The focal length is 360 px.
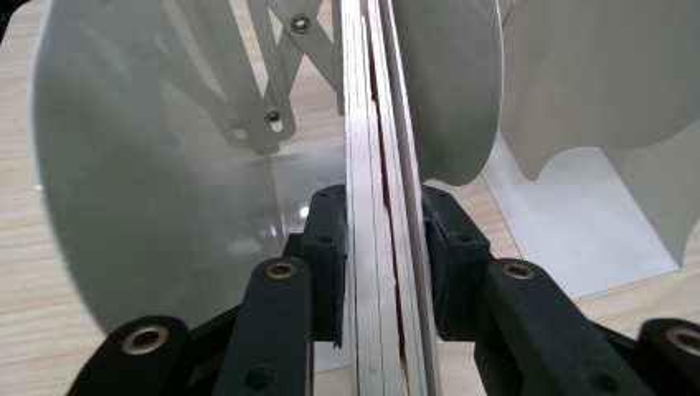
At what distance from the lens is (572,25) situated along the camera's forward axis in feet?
0.496

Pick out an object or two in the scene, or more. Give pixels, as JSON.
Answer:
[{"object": "thin white book", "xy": [383, 205]}]

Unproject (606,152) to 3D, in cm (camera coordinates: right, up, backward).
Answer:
(17.1, 3.1, -23.7)

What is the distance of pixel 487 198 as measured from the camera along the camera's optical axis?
0.228 m

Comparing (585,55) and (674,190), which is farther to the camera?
(674,190)

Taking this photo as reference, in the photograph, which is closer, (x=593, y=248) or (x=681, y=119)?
(x=681, y=119)

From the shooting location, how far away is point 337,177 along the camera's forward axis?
236 mm

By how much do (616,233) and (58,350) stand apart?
12.85 inches

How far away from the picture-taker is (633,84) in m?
0.131

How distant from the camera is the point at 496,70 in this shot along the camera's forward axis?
0.088m

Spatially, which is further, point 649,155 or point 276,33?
point 649,155

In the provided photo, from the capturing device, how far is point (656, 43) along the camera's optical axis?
4.69 inches

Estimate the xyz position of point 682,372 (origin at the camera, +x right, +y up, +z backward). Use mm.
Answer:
(48, -25, -51)

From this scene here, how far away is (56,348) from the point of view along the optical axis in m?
0.194

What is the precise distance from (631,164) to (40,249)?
1.209 ft

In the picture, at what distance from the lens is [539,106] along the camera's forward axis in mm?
185

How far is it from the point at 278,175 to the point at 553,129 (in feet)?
0.533

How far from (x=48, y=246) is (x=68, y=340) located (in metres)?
0.062
